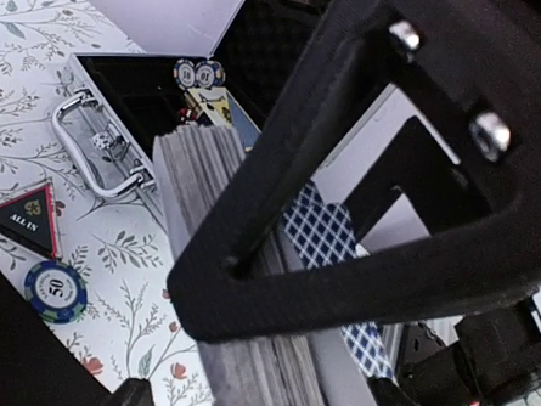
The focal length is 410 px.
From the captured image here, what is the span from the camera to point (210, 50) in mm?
509

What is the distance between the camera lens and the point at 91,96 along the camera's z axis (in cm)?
32.2

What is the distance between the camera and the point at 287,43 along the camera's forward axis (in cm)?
43.9

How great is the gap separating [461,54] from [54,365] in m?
0.234

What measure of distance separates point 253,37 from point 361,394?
454 millimetres

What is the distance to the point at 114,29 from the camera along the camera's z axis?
472 millimetres

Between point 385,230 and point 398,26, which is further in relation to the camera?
point 385,230

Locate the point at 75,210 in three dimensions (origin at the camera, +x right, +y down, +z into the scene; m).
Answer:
(-0.139, 0.006, 0.274)

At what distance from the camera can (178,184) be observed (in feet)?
0.286

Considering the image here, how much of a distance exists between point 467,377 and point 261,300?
327 mm

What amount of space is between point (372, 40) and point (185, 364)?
0.792ft

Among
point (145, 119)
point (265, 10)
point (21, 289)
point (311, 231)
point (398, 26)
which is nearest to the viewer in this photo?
point (398, 26)

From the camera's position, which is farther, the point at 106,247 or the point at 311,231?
the point at 106,247

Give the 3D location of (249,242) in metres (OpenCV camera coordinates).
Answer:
(-0.003, 0.007, 0.069)

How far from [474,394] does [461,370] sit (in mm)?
26

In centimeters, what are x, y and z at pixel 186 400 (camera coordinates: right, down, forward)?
(-5.1, 12.3, 23.4)

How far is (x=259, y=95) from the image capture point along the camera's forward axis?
18.66 inches

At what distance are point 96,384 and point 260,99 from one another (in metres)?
0.360

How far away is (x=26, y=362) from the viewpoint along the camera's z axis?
0.187 metres

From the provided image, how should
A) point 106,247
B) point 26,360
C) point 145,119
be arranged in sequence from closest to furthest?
point 26,360 → point 106,247 → point 145,119

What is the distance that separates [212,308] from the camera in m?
0.068

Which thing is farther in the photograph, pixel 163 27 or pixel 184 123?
pixel 163 27

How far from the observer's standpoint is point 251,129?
447 millimetres
